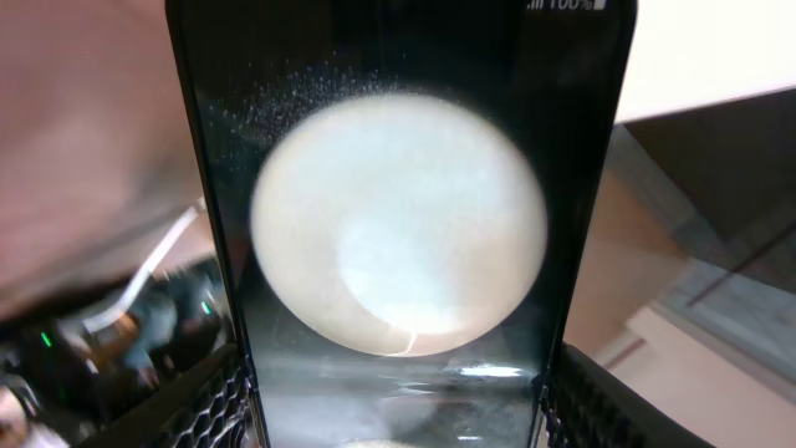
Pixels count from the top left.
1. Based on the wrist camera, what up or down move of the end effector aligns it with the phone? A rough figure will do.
Up by 36 mm
